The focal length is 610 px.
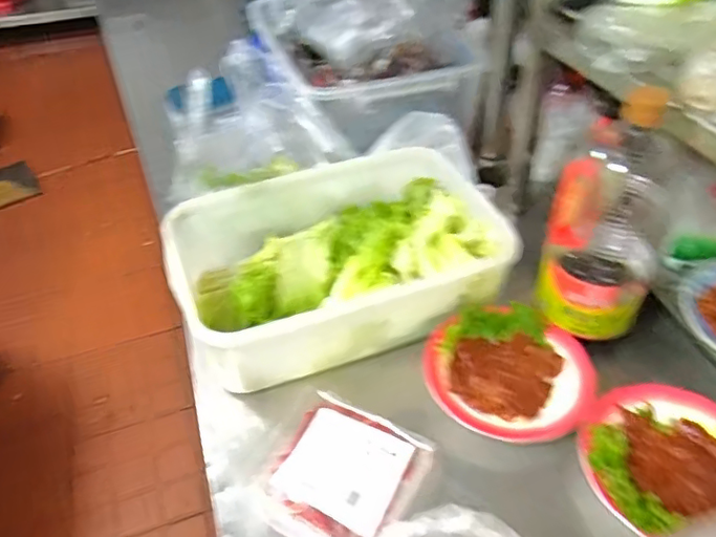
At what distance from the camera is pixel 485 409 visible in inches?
23.77

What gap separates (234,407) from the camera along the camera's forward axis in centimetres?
62.8

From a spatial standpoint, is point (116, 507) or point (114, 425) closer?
point (116, 507)

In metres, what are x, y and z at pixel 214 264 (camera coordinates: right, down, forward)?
(-0.184, -0.005, 0.779)

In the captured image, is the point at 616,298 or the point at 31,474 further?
the point at 31,474

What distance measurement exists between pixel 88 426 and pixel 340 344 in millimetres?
1084

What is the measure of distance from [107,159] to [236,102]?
1.506 m

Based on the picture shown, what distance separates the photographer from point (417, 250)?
2.296 feet

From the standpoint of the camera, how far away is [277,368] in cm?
62.2

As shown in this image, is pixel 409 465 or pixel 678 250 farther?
pixel 678 250

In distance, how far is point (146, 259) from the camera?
72.90 inches

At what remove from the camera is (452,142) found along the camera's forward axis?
860mm

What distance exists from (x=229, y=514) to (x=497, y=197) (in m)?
0.550

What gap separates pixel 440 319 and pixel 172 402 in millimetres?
1002

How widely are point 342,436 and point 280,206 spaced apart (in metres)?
0.312

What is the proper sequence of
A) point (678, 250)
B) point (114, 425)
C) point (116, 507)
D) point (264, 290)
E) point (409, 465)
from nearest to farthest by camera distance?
1. point (409, 465)
2. point (264, 290)
3. point (678, 250)
4. point (116, 507)
5. point (114, 425)

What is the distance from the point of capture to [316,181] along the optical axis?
764 mm

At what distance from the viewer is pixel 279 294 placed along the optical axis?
717 millimetres

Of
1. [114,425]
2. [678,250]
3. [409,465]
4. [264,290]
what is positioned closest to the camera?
[409,465]

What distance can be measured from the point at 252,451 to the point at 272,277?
218 mm

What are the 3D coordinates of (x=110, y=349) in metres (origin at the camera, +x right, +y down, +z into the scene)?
(-0.654, 0.215, 1.607)

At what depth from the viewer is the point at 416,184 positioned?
2.586 feet

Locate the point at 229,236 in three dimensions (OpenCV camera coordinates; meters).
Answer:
(-0.162, -0.040, 0.764)
